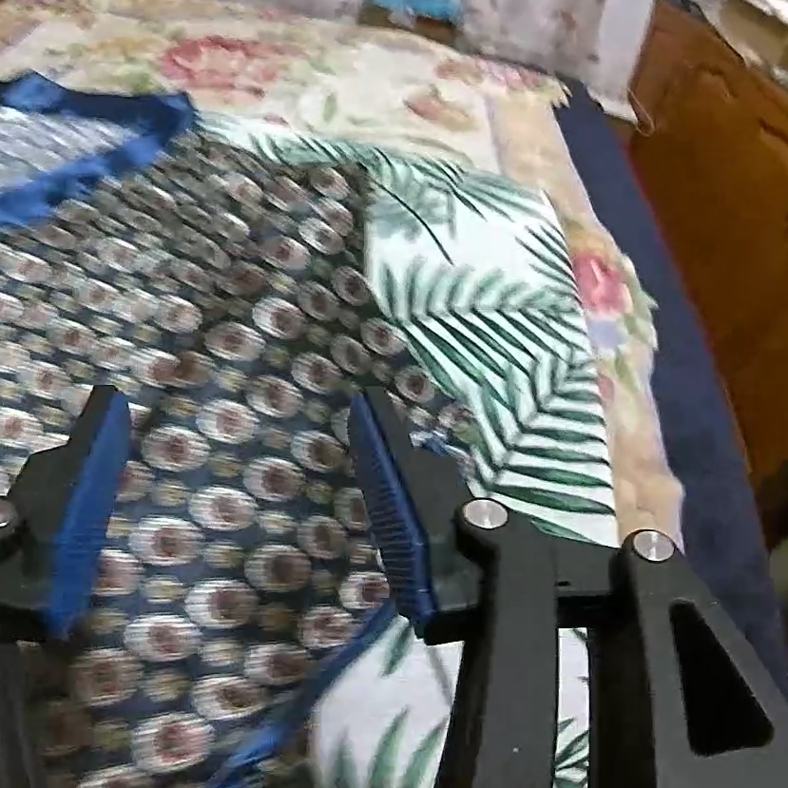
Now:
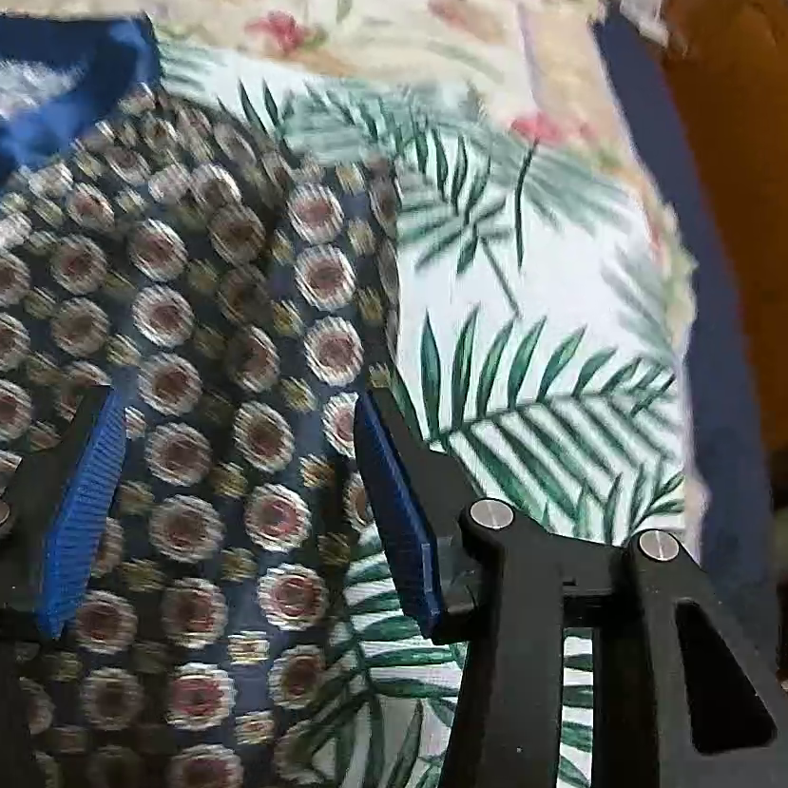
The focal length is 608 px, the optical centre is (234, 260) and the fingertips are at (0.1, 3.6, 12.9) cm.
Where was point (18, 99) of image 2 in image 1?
[98, 142]
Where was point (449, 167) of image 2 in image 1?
[398, 179]
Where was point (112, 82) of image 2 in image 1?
[167, 128]
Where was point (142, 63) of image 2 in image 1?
[185, 118]
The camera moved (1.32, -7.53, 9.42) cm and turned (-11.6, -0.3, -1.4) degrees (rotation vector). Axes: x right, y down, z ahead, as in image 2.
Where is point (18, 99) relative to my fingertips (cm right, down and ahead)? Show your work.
Match in image 1: (98, 142)
Lens distortion: large, but it has little effect on this depth
With the camera's turn undone = (98, 142) rotated by (11.6, 0.3, 1.4) degrees = (97, 4)
Disparity in y = 4 - 99 = -95 px
Pixels from centre = 4 - 260 = -256 px
Depth = (focal length · move down - pixels from centre · move ahead) / disparity = (608 · (-7.53) - (-256) · 9.42) / (-95) = (-4578.24 - (-2411.52)) / (-95) = -2166.72 / (-95) = 22.8 cm
Right of the camera ≈ -8.7 cm
Down from the camera ≈ -6.5 cm
From the fingertips = (right, down, depth) - fingertips = (-8.7, -6.5, 22.8) - (0.1, 3.6, 12.9) = (-8.8, -10.1, 9.9) cm
Would the fingertips close on that exact spot? no
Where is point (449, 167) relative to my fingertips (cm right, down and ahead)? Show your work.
Match in image 1: (398, 179)
Lens distortion: small
With the camera's turn undone = (398, 179) rotated by (11.6, 0.3, 1.4) degrees = (413, 53)
Disparity in y = 53 - 167 = -114 px
Pixels from centre = 53 - 260 = -207 px
Depth = (focal length · move down - pixels from centre · move ahead) / disparity = (608 · (-7.53) - (-207) · 9.42) / (-114) = (-4578.24 - (-1949.94)) / (-114) = -2628.3 / (-114) = 23.1 cm
Right of the camera ≈ 8.6 cm
Down from the camera ≈ -3.7 cm
From the fingertips = (right, down, depth) - fingertips = (8.6, -3.7, 23.1) - (0.1, 3.6, 12.9) = (8.5, -7.3, 10.2) cm
Would the fingertips close on that exact spot? no
